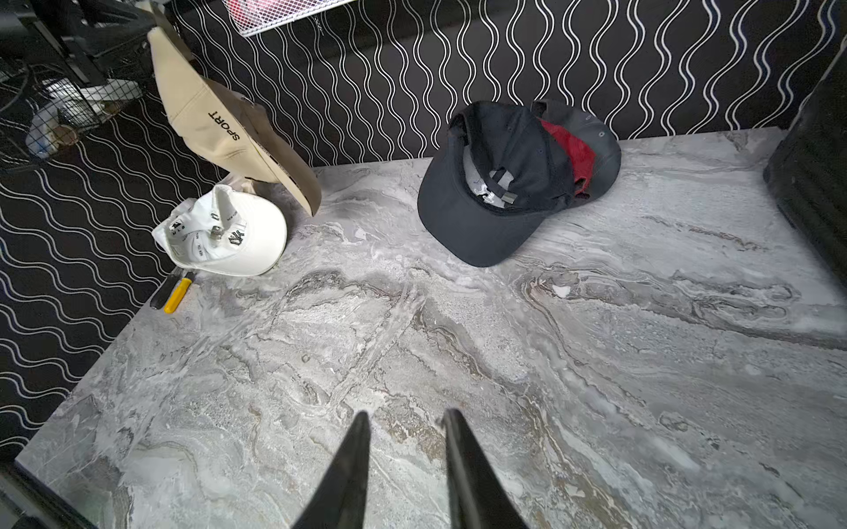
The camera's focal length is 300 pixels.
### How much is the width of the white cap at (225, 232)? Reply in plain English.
The physical width of the white cap at (225, 232) comes out to 23.6 centimeters.

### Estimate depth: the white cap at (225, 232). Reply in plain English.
In this image, the depth of the white cap at (225, 232) is roughly 64.3 centimeters.

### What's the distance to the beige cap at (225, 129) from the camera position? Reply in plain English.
The camera is separated from the beige cap at (225, 129) by 39.6 centimeters.

